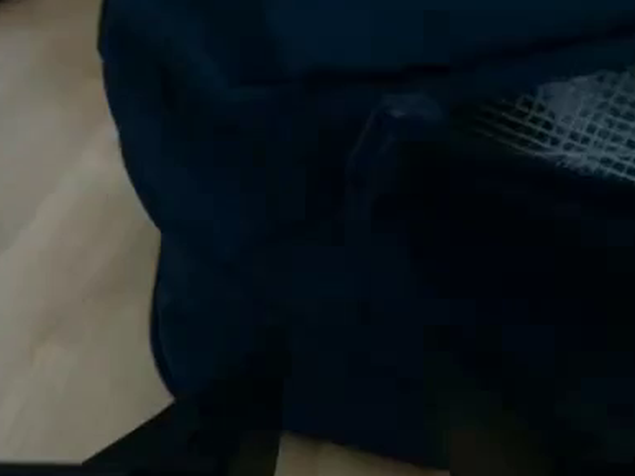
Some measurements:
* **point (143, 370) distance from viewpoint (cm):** 22.9
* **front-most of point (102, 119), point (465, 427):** point (465, 427)
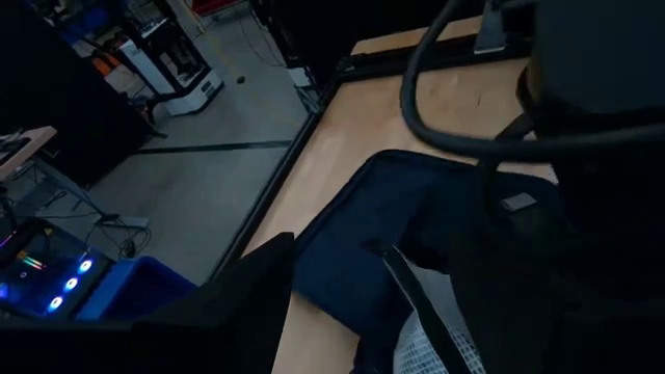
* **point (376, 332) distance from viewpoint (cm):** 35.0
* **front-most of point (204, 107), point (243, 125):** point (243, 125)
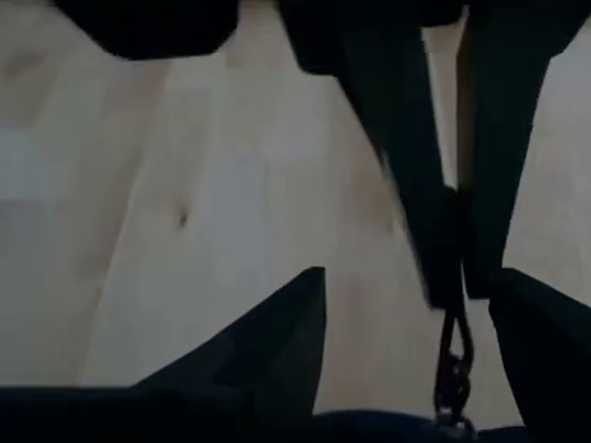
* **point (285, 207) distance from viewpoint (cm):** 32.4
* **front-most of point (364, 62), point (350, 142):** point (364, 62)
